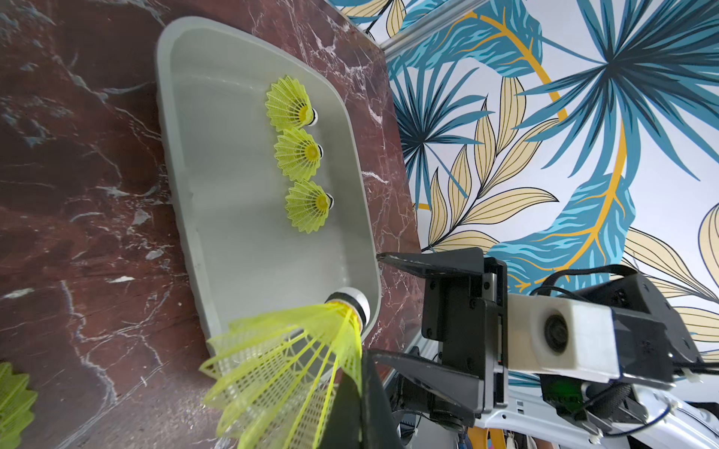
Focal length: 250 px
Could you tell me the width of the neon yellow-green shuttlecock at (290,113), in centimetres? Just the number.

6.0

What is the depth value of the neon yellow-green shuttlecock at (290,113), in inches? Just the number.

14.0

